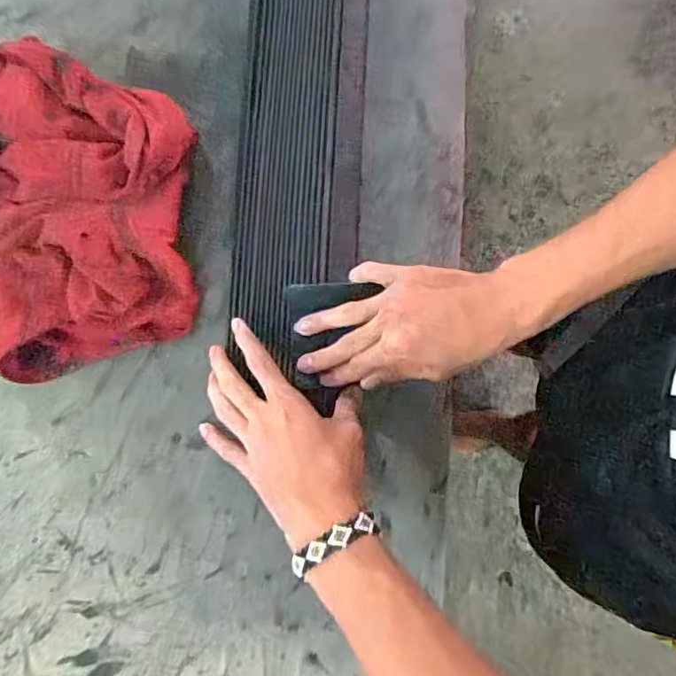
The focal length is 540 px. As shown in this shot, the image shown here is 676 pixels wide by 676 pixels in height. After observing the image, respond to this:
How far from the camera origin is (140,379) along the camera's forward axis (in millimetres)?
486

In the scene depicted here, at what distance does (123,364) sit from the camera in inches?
19.23

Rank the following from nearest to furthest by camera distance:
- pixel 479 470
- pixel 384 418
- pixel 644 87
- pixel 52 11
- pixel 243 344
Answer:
pixel 243 344 < pixel 384 418 < pixel 52 11 < pixel 479 470 < pixel 644 87

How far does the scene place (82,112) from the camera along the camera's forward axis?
463 mm

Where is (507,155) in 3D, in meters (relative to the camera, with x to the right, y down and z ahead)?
(0.412, -0.447, 1.273)

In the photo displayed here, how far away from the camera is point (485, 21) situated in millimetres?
1302

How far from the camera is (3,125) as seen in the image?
46.3 cm

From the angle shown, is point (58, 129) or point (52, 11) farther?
point (52, 11)

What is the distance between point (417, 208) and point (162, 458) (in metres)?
0.326

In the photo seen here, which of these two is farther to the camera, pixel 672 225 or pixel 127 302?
pixel 127 302

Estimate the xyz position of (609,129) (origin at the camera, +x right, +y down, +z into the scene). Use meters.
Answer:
(0.680, -0.525, 1.303)

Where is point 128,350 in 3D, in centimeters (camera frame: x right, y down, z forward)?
(-18.8, 0.9, 48.7)

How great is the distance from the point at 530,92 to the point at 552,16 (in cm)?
22.7

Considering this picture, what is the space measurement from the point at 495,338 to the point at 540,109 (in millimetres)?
1165

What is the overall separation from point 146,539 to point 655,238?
0.448 metres

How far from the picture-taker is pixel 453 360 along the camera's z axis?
0.395 meters

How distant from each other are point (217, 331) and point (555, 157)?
1104 mm

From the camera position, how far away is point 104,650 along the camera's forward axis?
45.6cm

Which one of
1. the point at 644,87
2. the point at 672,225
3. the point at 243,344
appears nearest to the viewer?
the point at 672,225

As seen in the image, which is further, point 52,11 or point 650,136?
point 650,136

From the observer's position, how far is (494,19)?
51.60 inches

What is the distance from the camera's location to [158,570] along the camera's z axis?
0.463 m

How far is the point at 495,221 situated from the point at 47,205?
104.2 centimetres
